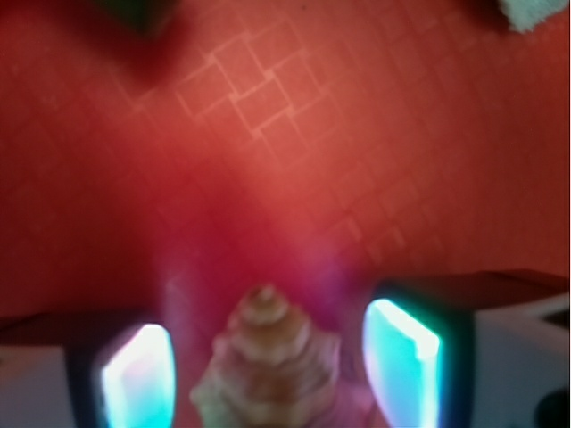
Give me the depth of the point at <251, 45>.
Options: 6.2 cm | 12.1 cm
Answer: 6.2 cm
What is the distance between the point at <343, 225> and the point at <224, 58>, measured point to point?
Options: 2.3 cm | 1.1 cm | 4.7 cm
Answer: 4.7 cm
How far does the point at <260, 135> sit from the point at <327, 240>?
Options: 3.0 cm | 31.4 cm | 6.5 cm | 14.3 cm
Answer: 3.0 cm
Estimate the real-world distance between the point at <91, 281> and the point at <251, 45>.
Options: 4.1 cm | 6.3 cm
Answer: 6.3 cm
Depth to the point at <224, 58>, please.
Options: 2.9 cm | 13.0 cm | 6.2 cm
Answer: 6.2 cm
